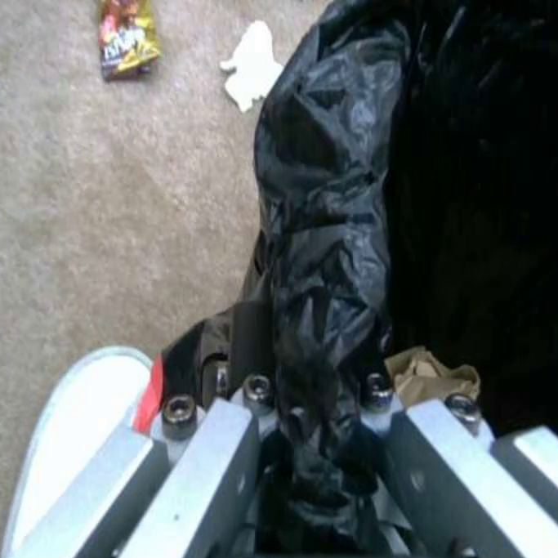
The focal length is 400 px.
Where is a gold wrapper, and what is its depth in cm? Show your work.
Position in the image: (128, 33)
Edges: (99, 41), (156, 36)
Size in pixels = sqrt((156 - 99)**2 + (41 - 36)**2) = 57 px
True size ~ 7.0 cm
Distance = focal length * true size / size in pixels = 400 * 7.0 / 57 = 49.1 cm
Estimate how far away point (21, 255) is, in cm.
37.7
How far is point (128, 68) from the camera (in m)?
0.48
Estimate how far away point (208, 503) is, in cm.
6.8
